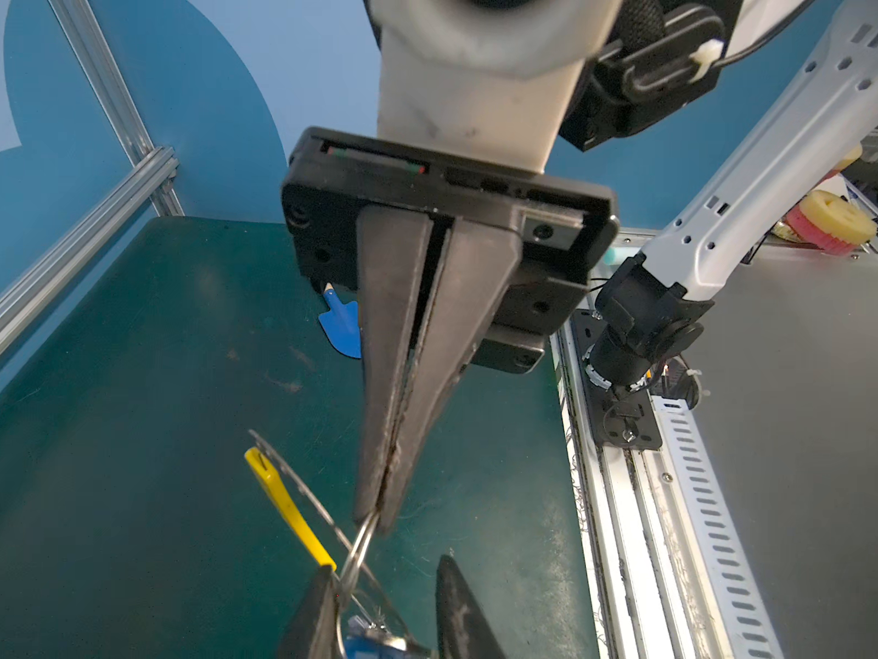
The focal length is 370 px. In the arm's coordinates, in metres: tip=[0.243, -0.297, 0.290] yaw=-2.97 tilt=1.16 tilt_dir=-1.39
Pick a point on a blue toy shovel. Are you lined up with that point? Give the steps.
Blue toy shovel: pixel (338, 321)
Where the gripper would land, going straight down: (394, 643)
Offset right in the picture ~ -0.069 m
Offset up in the picture ~ 0.334 m
Picture right, in the arm's axes = (cos(yaw), sin(yaw)) = (cos(-2.97), sin(-2.97)) = (-0.985, -0.171)
Picture up, in the arm's axes = (-sin(yaw), cos(yaw)) = (0.171, -0.985)
Move = offset right * picture right + offset up * picture up = -0.069 * (-0.985, -0.171) + 0.334 * (0.171, -0.985) = (0.125, -0.317) m
Goal = tip + move = (0.243, -0.297) + (0.125, -0.317) = (0.368, -0.614) m
Distance to move = sqrt(0.125**2 + (-0.317)**2) = 0.341 m
Lined up (within 0.02 m)? 0.341 >= 0.02, so no
